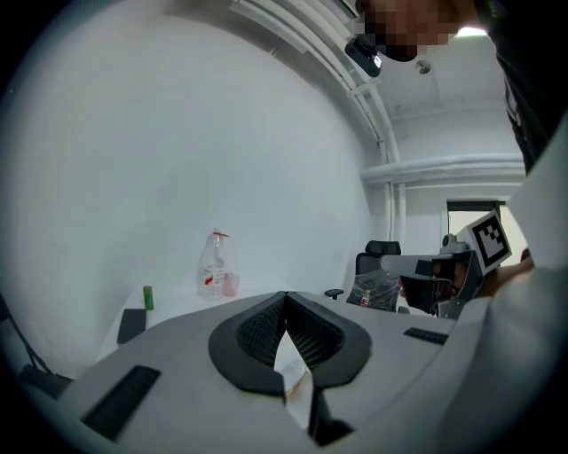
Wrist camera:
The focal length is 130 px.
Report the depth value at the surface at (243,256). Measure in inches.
Roughly 25.6 inches from the viewpoint.
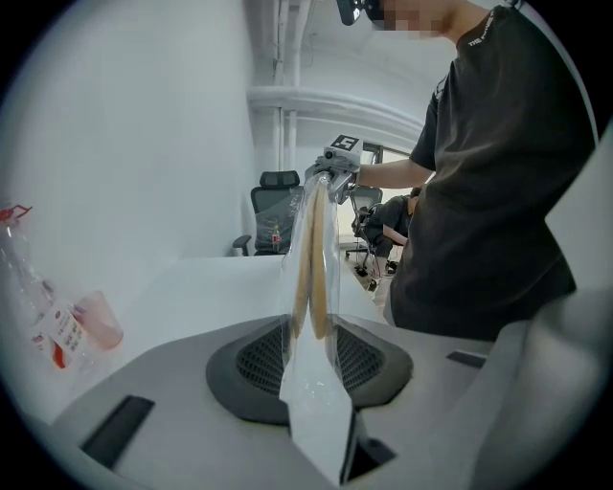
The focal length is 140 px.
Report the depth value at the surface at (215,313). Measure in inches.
Roughly 10.0 inches from the viewpoint.
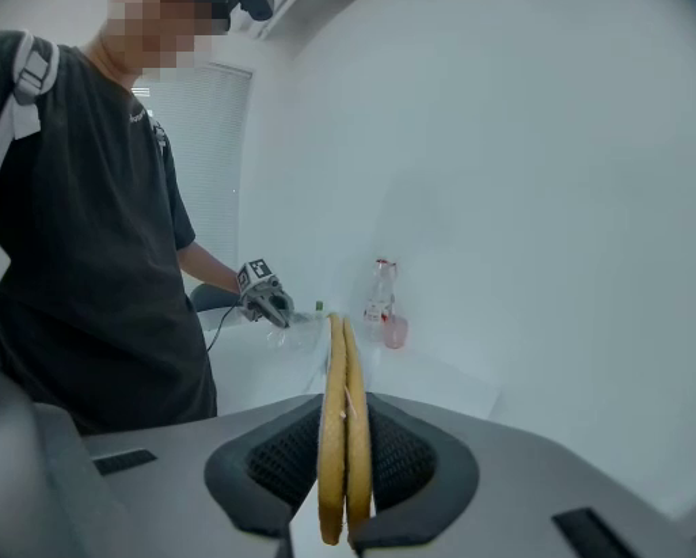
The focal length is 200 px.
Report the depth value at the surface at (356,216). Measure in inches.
Roughly 32.4 inches from the viewpoint.
